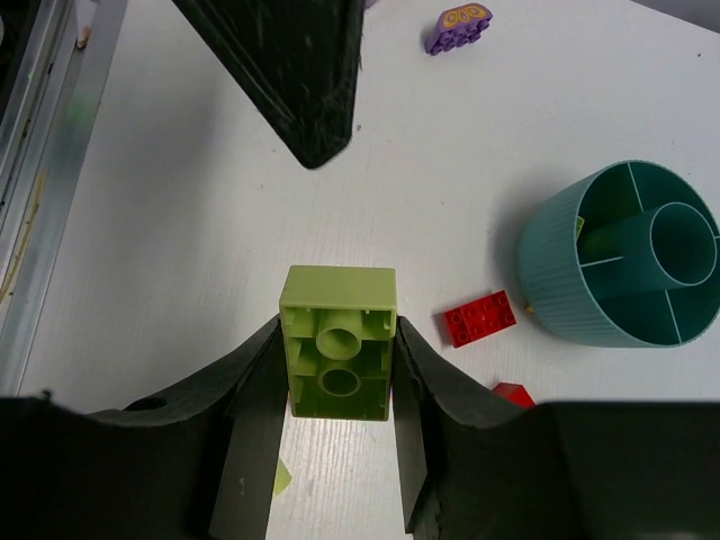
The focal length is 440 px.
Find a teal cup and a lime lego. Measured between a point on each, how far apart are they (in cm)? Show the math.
Teal cup: at (564, 281), depth ≈ 33.4 cm
Lime lego: at (340, 371), depth ≈ 12.7 cm
Offset across the image ≈ 16.3 cm
Depth offset = 33.4 - 12.7 = 20.7 cm
Total distance = sqrt(offset across the image^2 + depth offset^2) = sqrt(16.3^2 + 20.7^2) = 26.3 cm
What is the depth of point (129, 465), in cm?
5.0
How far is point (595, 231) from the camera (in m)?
0.368
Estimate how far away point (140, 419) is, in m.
0.063
